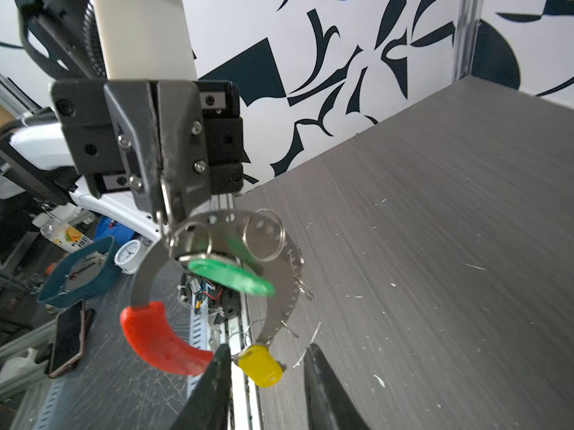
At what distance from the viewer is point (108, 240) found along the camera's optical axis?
2.288 feet

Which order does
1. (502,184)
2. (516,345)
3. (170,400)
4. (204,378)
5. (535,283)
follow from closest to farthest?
(204,378)
(516,345)
(535,283)
(170,400)
(502,184)

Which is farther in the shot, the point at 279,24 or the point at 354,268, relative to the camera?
the point at 279,24

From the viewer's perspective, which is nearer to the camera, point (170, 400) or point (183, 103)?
point (183, 103)

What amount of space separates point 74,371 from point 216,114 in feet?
2.254

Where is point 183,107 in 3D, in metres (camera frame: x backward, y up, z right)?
(-0.112, 0.048, -0.050)

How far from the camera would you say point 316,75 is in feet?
2.094

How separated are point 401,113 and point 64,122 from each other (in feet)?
2.422

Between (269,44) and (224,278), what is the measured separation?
62.1 centimetres

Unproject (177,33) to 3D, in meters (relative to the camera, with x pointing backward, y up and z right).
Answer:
(-0.127, 0.092, -0.060)

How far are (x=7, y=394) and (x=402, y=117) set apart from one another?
1185 mm

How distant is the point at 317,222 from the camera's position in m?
0.544

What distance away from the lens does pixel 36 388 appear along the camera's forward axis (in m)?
0.514

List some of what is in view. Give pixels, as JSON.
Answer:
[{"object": "keyring", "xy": [224, 217]}]

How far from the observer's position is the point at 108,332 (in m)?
0.545

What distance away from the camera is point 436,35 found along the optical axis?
0.660 m

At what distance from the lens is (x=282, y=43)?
57.4 cm

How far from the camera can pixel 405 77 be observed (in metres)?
0.707
